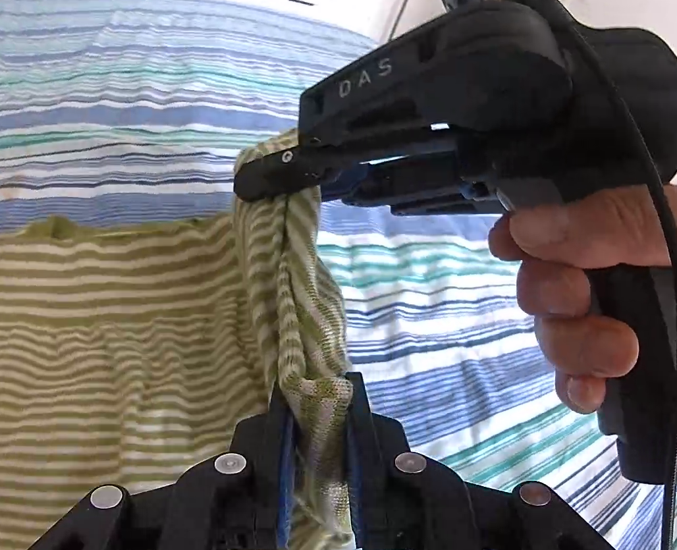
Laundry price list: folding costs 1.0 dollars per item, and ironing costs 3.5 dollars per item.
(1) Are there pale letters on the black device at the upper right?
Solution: Yes, it has pale letters on its side.
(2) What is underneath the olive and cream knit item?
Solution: A blue, white and green striped cloth is underneath it.
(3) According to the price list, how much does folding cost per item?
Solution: 1.0 dollars
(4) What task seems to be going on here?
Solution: Two grippers seem to be handling a piece of clothing, perhaps to fold or straighten it.
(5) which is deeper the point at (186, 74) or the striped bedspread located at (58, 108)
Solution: Between the point at (186, 74) and the striped bedspread located at (58, 108), the greater distance from the camera belongs to the point at (186, 74).
